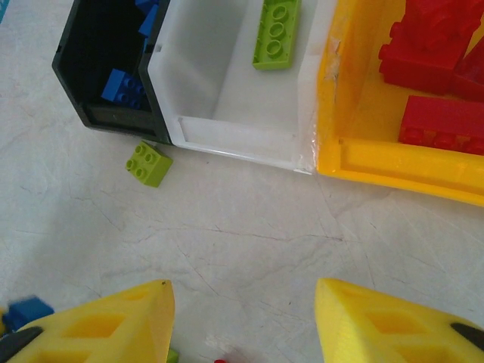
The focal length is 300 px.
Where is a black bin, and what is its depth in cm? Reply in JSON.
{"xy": [84, 68], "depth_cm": 28.1}
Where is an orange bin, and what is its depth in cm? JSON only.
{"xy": [363, 113], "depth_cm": 21.1}
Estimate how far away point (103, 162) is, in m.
0.327
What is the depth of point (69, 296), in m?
0.310
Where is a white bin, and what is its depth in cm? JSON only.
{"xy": [220, 84], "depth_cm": 26.9}
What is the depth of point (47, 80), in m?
0.410
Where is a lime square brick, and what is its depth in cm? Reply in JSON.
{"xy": [149, 162], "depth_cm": 26.7}
